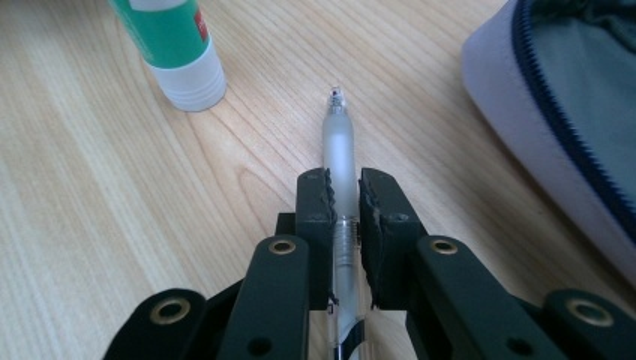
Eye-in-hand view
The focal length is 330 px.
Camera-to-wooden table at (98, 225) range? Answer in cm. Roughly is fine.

12 centimeters

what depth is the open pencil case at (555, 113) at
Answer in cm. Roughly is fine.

8 centimeters

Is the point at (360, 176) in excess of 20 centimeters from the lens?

No

